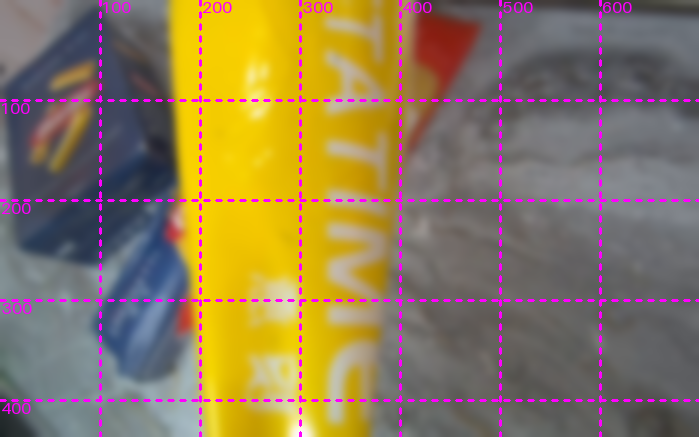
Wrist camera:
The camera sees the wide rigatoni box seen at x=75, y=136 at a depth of 0.237 m.
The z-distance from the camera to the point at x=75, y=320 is 0.272 m.
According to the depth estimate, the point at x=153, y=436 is 0.231 m from the camera.
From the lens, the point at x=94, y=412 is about 0.245 m away.
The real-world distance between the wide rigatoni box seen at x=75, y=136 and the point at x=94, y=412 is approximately 0.223 m.
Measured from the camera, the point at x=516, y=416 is 0.204 m away.
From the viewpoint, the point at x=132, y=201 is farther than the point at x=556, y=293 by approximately 0.033 m.
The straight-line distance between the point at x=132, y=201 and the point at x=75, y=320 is 0.135 m.
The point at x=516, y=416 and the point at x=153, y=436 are 0.249 m apart.
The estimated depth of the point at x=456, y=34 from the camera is 0.251 m.
